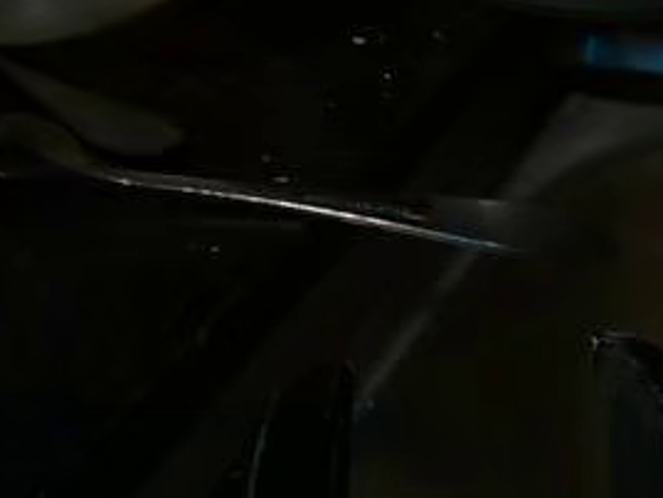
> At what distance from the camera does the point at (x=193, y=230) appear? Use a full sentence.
The z-distance from the camera to the point at (x=193, y=230) is 21.3 centimetres.
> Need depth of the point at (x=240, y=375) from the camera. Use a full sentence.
The point at (x=240, y=375) lies at roughly 19.0 centimetres from the camera.
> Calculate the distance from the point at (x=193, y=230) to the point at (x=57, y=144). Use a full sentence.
Going straight from the point at (x=193, y=230) to the point at (x=57, y=144) covers 5.9 centimetres.
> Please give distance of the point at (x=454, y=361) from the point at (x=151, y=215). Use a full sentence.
The distance from the point at (x=454, y=361) to the point at (x=151, y=215) is 7.9 centimetres.
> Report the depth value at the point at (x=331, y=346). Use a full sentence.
In this image, the depth of the point at (x=331, y=346) is roughly 21.2 centimetres.
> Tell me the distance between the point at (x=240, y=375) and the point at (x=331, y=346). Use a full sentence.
Measured in 3D, the distance from the point at (x=240, y=375) to the point at (x=331, y=346) is 2.8 centimetres.
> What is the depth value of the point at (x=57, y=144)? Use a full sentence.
From the viewpoint of this photo, the point at (x=57, y=144) is 25.2 centimetres away.
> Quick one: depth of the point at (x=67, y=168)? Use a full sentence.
The depth of the point at (x=67, y=168) is 24.0 centimetres.
